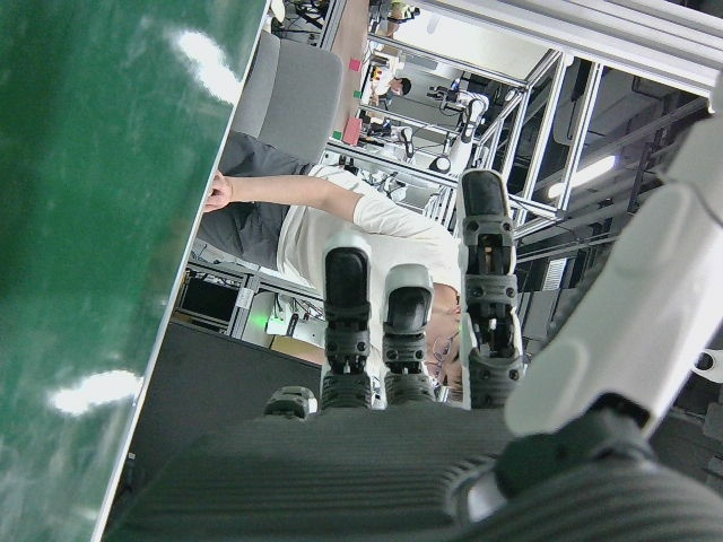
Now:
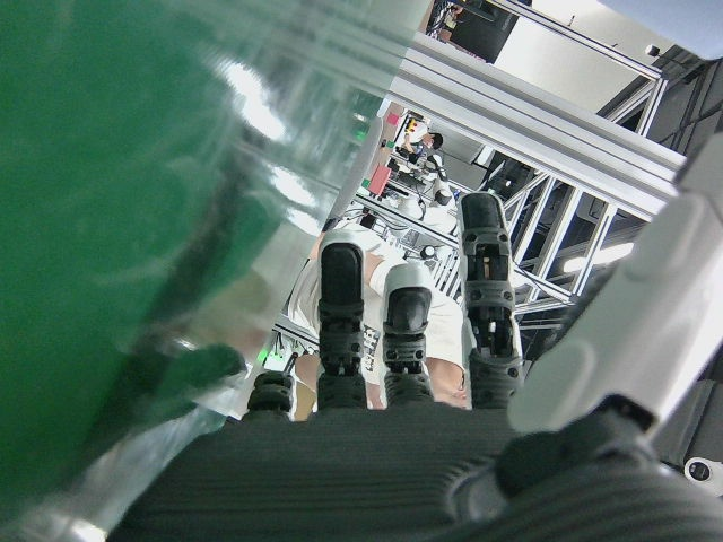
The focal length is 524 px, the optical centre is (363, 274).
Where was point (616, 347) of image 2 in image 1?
moved
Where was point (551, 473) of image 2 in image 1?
on the gripper
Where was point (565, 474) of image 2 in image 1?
on the gripper
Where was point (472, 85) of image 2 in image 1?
out of view
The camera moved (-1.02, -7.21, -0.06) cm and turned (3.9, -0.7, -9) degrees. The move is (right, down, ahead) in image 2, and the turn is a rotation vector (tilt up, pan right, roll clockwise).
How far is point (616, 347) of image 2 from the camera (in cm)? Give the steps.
Match in image 1: it moved, so can't triangulate
Estimated depth ≈ 7.5 cm
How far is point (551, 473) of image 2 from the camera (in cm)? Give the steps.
Match in image 1: it moves with the camera, so can't triangulate
Estimated depth ≈ 7.3 cm
